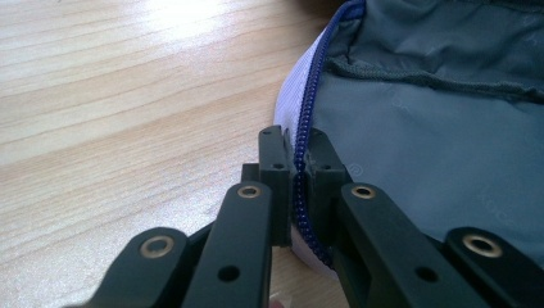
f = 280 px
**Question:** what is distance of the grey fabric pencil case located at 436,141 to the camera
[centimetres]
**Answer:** 12.6 centimetres.

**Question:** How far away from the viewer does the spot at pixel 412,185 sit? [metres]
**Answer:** 0.112 metres.

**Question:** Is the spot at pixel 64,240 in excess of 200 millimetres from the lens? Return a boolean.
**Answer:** False

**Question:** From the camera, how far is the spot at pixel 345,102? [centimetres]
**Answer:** 12.7 centimetres.

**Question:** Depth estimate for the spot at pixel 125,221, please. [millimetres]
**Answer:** 102 millimetres.

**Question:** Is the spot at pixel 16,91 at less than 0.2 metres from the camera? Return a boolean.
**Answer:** True

